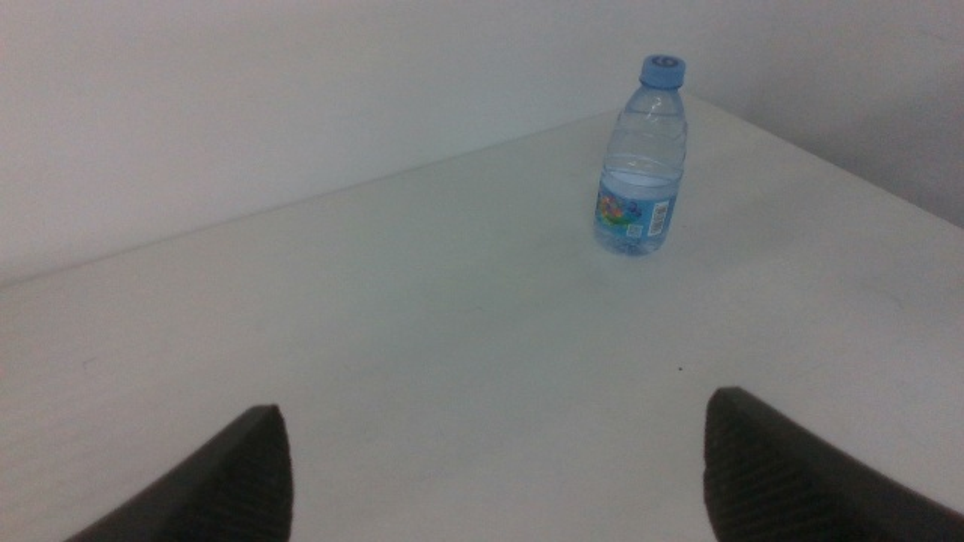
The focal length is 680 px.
the bottle @ (645, 158) sideways distance from gripper:
Right: 0.124 m
fingertips to the bottle @ (645, 158) along approach axis:
0.426 m
